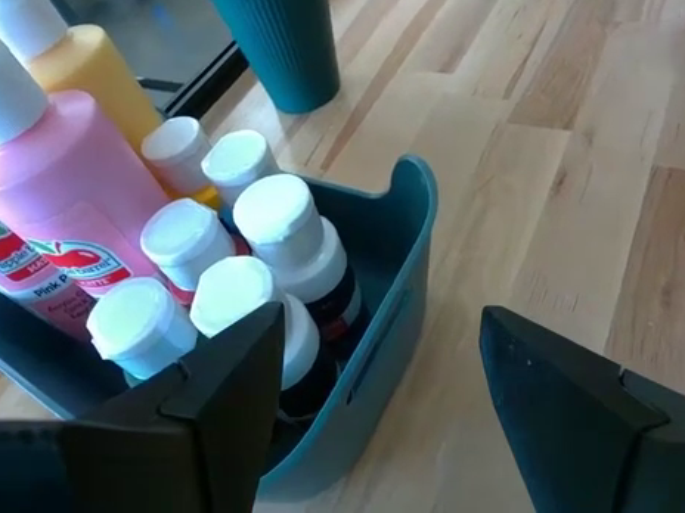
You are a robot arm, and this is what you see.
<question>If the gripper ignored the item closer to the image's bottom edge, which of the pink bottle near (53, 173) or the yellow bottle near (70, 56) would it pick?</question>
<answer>the yellow bottle</answer>
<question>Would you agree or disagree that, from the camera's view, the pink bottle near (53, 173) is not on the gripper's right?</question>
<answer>agree</answer>
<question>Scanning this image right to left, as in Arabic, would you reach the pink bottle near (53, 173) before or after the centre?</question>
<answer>after</answer>
